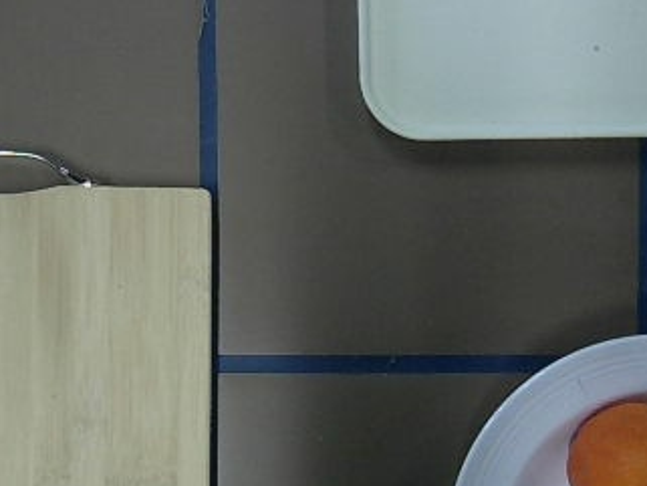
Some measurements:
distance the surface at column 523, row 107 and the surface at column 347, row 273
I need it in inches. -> 5.1 in
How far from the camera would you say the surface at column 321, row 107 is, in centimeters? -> 51.7 cm
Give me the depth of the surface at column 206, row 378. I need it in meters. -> 0.496 m
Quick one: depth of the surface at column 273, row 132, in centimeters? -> 51.4 cm
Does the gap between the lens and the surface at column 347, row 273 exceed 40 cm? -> Yes
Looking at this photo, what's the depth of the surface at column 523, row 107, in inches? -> 20.5 in
